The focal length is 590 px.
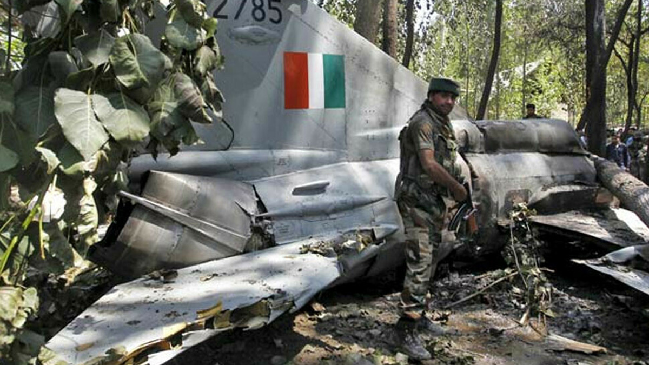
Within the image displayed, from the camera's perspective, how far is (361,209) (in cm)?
461

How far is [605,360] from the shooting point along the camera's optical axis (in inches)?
159

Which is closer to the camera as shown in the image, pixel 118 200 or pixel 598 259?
pixel 118 200

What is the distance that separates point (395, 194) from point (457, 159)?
1.01 m

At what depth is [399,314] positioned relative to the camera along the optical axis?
14.5 ft

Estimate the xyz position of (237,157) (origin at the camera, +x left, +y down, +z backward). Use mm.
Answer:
(626, -178, -4254)

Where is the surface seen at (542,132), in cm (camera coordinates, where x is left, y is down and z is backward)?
(-231, -53, -629)

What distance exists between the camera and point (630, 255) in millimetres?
4473

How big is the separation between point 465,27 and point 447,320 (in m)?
27.1

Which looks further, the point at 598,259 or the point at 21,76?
the point at 598,259

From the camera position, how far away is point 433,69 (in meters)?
33.2

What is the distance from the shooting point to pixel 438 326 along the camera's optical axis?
4492 mm

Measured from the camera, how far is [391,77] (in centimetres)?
518

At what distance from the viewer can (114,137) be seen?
187 cm

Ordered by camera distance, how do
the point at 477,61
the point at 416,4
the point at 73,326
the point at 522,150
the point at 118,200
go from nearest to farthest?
1. the point at 73,326
2. the point at 118,200
3. the point at 522,150
4. the point at 416,4
5. the point at 477,61

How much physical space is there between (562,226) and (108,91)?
4521 mm

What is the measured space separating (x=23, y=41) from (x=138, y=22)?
430 millimetres

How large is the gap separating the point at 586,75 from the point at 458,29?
23810mm

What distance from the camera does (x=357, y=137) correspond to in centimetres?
500

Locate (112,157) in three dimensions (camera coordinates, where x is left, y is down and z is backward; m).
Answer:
(0.75, -0.09, -2.11)

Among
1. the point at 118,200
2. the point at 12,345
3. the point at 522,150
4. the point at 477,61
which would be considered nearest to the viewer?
the point at 12,345

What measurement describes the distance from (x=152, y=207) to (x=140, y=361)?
130 centimetres
